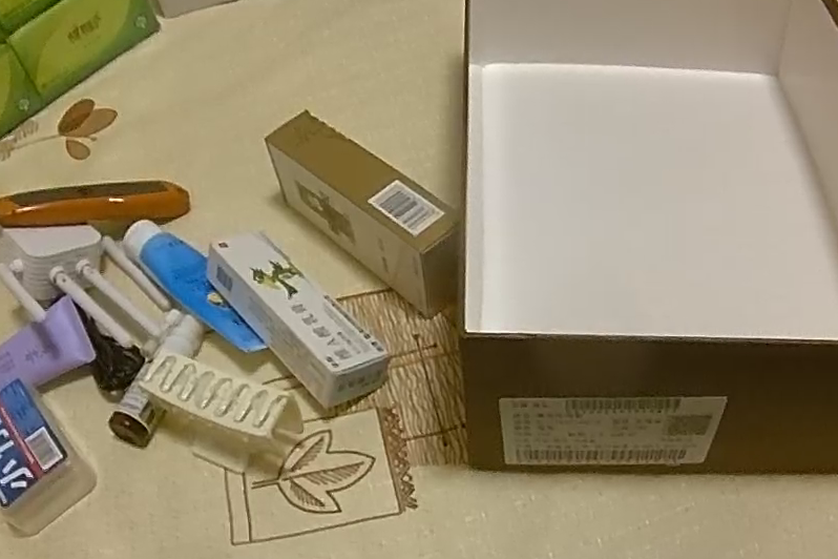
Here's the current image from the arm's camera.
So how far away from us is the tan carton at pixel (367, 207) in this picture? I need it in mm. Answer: Around 428 millimeters
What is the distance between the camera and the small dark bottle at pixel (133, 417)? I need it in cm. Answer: Around 43.8 centimeters
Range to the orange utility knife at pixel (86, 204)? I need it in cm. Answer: Around 50.9 centimeters
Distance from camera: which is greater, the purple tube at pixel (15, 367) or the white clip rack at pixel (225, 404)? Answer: The purple tube
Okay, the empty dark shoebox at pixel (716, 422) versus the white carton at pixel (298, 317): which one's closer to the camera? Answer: The empty dark shoebox
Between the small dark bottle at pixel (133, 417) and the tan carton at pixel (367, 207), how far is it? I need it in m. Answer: Around 0.176 meters
